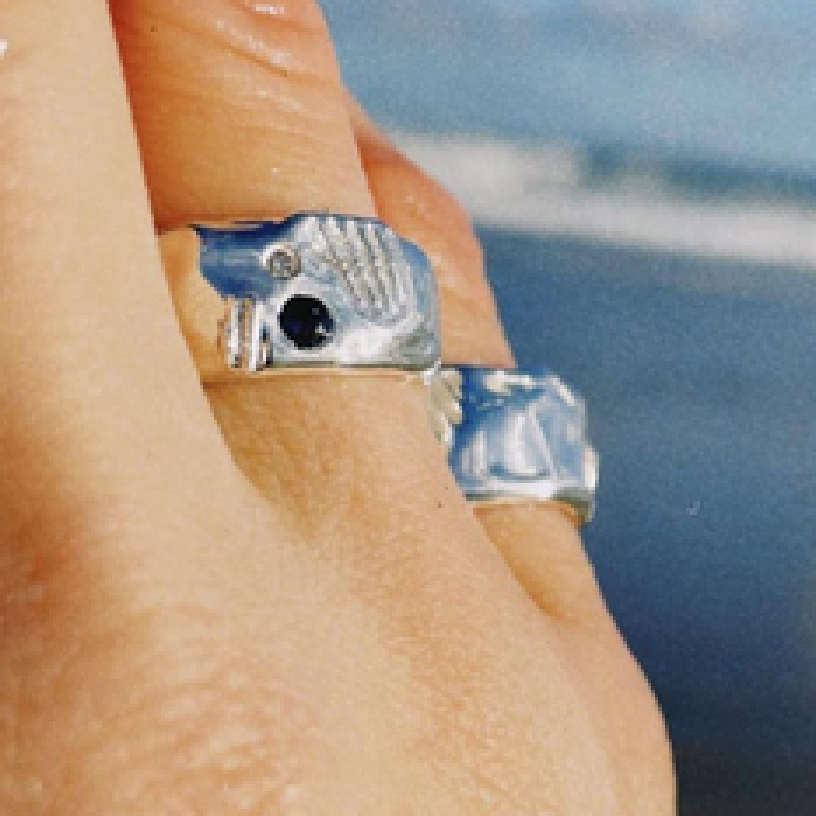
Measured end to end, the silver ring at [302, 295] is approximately 19 mm.
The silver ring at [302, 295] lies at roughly 190 mm from the camera.
